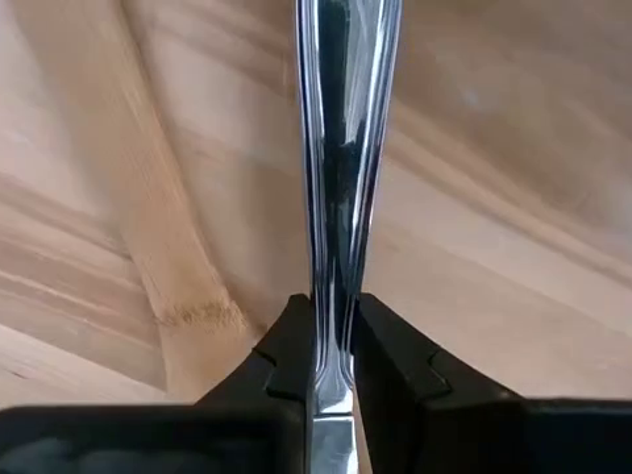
Under 6.6 inches from the camera, the silvery metal handle near (335, 146)?
=> yes
What's the distance from my viewpoint to the wooden handle near (137, 198), in inches?
=> 4.4 inches.
Depth estimate for the surface at (102, 195), please. (in inches)
=> 4.5 inches, roughly.
Say which is more distant from the camera: the surface at (544, 373) or the surface at (99, 187).
=> It's the surface at (544, 373).
How far is the surface at (465, 23) from where the picture was taken, in inches?
=> Approximately 3.9 inches.
How far is the surface at (265, 344) from me, looking through this camera, in inches?
=> Somewhere near 3.0 inches.
How far does the wooden handle near (137, 198) sit from the silvery metal handle near (335, 146), in inches?
=> About 2.2 inches.
